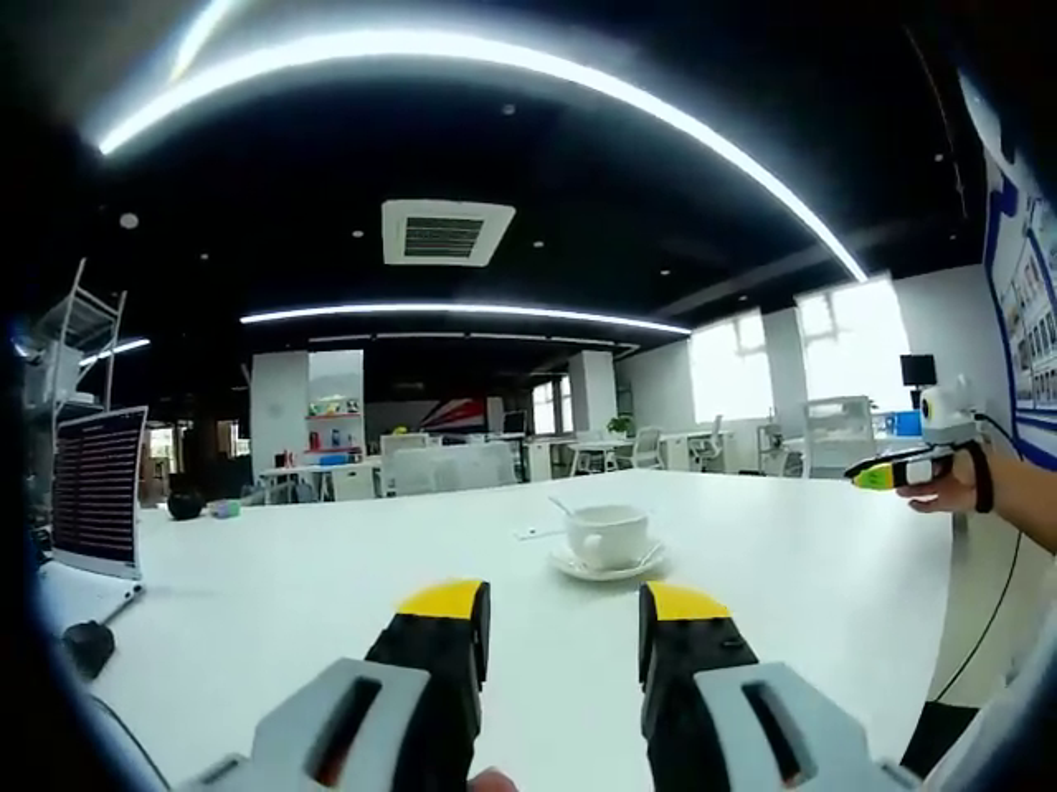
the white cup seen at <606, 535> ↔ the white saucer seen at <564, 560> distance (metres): 0.070
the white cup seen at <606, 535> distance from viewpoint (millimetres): 352
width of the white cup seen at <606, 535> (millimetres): 92
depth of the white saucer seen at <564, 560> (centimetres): 38.8
